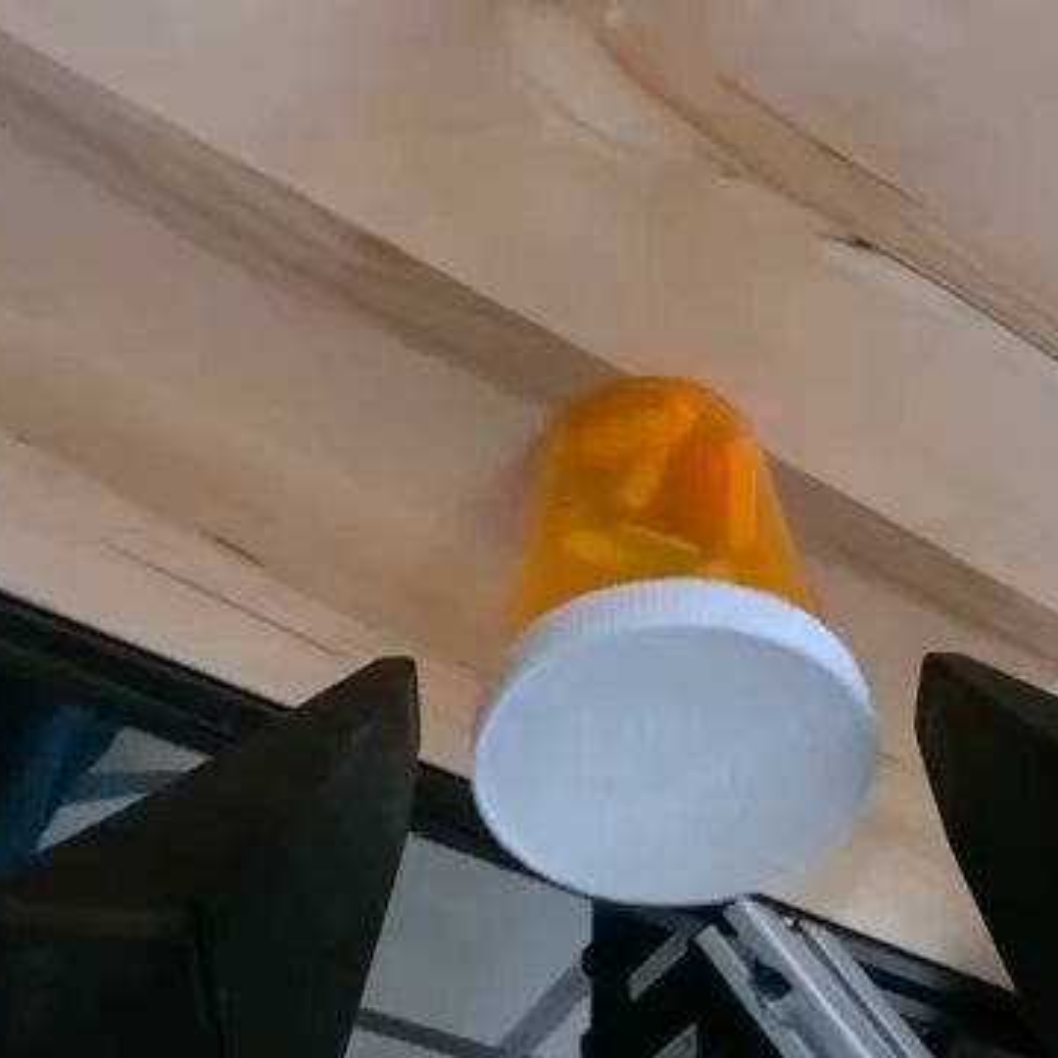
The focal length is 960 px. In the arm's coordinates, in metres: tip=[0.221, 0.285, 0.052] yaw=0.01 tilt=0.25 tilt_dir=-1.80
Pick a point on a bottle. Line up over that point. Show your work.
Bottle: at (665, 683)
Going straight down, the gripper lands at: (680, 690)
Error right in the picture ≈ -0.002 m
Error up in the picture ≈ 0.004 m
Picture right, in the arm's axes = (cos(yaw), sin(yaw)) = (cos(0.01), sin(0.01)) = (1.000, 0.010)
Picture up, in the arm's axes = (-sin(yaw), cos(yaw)) = (-0.010, 1.000)
Move = error right × picture right + error up × picture up = -0.002 × (1.000, 0.010) + 0.004 × (-0.010, 1.000) = (-0.002, 0.004) m
Goal = tip + move = (0.221, 0.285) + (-0.002, 0.004) = (0.219, 0.289) m
Distance to move = √((-0.002)² + 0.004²) = 0.004 m
Lined up to begin with (within 0.02 m)? 0.004 < 0.02, so yes
